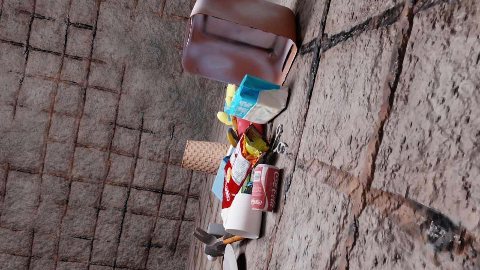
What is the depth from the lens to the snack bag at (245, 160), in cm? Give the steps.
Opposite edges: (266, 140), (221, 207)
Real size across the line of sight ≈ 20.7 cm
Size in the image = √((266 - 221)² + (207 - 140)²) = 81 px
Focal length ≈ 340 px
Depth = focal length × real size / size in the image = 340 × 20.7 / 81 = 86.9 cm
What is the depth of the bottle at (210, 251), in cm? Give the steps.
Opposite edges: (218, 223), (212, 261)
Real size across the line of sight ≈ 13.3 cm
Size in the image = √((218 - 212)² + (261 - 223)²) = 38 px
Depth = focal length × real size / size in the image = 340 × 13.3 / 38 = 119.0 cm
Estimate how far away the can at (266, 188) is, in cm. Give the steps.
Opposite edges: (267, 164), (262, 210)
Real size across the line of sight ≈ 10.1 cm
Size in the image = √((267 - 262)² + (210 - 164)²) = 46 px
Depth = focal length × real size / size in the image = 340 × 10.1 / 46 = 74.7 cm
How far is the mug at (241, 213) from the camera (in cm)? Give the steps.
Opposite edges: (242, 193), (242, 237)
Real size across the line of sight ≈ 10.7 cm
Size in the image = 237 - 193 = 44 px
Depth = focal length × real size / size in the image = 340 × 10.7 / 44 = 82.7 cm
